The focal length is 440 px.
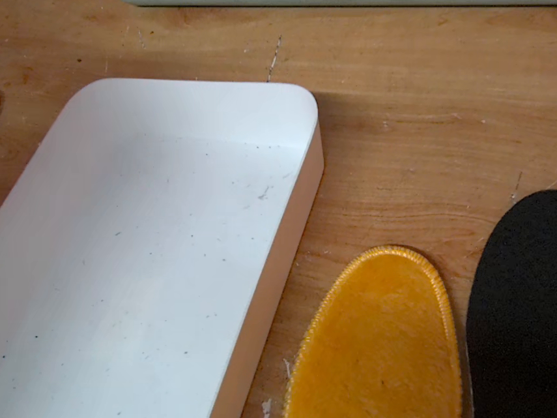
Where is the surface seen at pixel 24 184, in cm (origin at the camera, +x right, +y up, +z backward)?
(-15.5, 1.2, -29.6)

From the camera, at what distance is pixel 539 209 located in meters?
0.21

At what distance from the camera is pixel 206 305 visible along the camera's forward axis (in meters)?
0.25

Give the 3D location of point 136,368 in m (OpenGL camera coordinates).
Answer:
(-0.077, -0.083, -0.243)

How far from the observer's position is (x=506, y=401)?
0.17m

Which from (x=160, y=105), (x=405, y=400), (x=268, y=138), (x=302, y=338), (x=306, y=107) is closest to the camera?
(x=405, y=400)

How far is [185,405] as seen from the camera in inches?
8.80

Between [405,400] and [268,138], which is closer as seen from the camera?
[405,400]

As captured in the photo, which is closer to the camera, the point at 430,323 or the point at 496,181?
the point at 430,323

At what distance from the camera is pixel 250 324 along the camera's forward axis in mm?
205

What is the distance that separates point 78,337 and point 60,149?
11.8cm

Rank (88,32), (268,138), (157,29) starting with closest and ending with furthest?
(268,138), (157,29), (88,32)

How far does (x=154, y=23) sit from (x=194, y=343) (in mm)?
296

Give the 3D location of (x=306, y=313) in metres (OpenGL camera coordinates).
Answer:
(0.016, -0.052, -0.229)

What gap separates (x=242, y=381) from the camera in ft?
0.68

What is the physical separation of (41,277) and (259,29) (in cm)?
23.4

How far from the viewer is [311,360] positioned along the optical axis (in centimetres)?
21.3

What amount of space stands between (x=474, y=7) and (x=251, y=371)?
0.879ft

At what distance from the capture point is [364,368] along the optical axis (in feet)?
0.66

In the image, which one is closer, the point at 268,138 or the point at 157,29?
the point at 268,138

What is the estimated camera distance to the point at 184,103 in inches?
12.09

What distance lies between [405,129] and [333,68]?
77 millimetres

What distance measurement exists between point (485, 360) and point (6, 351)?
276 mm
